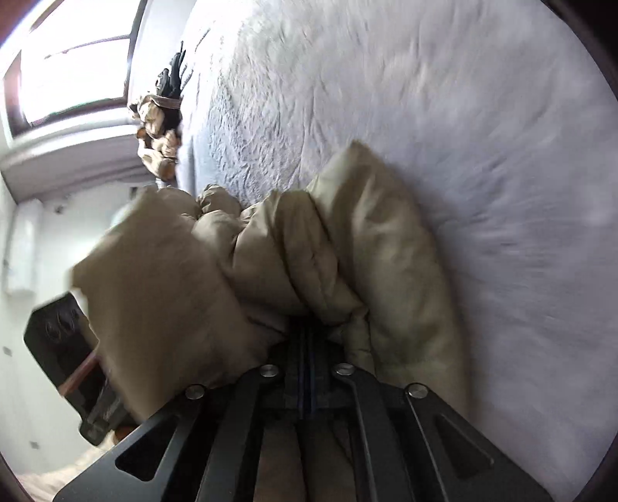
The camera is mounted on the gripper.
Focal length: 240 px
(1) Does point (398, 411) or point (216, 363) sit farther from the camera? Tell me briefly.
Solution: Point (216, 363).
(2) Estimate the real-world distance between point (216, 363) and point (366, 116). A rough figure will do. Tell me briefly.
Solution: Just about 12 centimetres.
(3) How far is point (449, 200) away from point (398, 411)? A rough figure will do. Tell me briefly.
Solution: Straight line: 7 centimetres.
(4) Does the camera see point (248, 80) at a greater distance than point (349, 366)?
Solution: yes
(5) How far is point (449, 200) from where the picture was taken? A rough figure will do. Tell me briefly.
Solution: Roughly 7 centimetres.
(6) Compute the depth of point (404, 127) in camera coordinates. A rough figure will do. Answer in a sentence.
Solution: The depth is 7 centimetres.
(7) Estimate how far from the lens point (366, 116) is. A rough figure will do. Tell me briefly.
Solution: Roughly 9 centimetres from the viewpoint.
